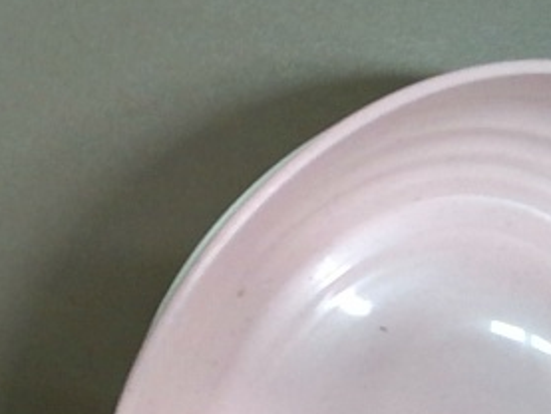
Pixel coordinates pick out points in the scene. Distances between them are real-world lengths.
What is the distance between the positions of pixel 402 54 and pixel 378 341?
7.1 cm

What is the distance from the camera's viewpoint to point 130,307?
0.624 feet

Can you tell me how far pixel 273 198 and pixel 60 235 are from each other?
5.5 centimetres

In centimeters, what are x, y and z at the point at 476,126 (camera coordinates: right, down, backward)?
(4.3, -1.7, -18.2)

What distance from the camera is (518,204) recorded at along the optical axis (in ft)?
0.637

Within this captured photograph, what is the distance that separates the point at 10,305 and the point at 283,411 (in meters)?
0.071

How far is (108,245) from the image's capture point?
188 millimetres

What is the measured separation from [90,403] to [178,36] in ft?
0.307

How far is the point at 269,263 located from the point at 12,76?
7.4cm

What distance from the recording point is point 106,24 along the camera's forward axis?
0.599 feet

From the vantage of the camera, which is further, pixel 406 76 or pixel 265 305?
pixel 406 76

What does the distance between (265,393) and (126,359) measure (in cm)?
3.7

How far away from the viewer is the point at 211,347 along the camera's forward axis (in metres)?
0.170

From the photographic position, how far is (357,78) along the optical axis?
20.0 centimetres

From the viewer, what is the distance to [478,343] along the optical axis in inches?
7.81

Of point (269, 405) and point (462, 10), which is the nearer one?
point (269, 405)

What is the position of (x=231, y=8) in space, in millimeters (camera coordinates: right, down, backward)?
(-11, -47, -190)

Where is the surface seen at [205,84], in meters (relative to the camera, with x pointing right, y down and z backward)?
(-0.017, -0.029, -0.190)

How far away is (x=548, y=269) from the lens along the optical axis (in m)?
0.201

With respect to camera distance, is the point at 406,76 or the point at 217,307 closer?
the point at 217,307

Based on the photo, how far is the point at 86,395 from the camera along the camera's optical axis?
0.189 m
